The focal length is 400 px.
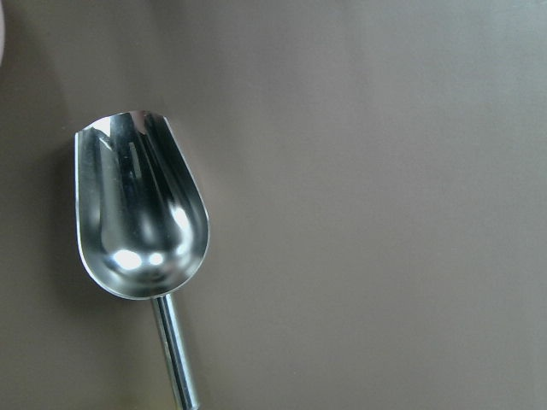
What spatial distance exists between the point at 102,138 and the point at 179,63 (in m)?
0.087

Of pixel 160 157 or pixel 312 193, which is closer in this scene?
pixel 160 157

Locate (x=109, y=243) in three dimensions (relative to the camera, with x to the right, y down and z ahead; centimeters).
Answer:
(-12.8, 3.0, 30.7)

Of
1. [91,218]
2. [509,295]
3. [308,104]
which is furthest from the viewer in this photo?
[509,295]

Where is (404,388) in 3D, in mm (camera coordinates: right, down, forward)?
(131, 186, 398)

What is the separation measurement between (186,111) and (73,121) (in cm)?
9.1

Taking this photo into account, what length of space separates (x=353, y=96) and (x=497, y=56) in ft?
0.470

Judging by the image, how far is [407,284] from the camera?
0.384 m

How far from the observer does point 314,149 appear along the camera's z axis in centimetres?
35.2

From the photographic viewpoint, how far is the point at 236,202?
0.348 m

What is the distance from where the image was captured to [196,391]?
1.202 ft

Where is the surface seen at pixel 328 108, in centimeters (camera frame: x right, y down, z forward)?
(4.8, -8.4, 34.9)

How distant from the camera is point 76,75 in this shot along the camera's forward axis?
31.5 cm

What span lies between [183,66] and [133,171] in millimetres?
96

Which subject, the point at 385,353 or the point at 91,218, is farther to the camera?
the point at 385,353

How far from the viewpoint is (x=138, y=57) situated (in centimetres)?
32.0

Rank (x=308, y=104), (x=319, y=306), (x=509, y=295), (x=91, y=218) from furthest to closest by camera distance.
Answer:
(x=509, y=295), (x=319, y=306), (x=308, y=104), (x=91, y=218)

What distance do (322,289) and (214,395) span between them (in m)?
0.142

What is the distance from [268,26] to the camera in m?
0.332

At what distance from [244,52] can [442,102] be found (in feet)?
0.608

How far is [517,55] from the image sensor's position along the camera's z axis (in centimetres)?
36.8

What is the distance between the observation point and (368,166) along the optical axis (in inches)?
14.23

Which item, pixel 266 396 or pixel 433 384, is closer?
pixel 266 396
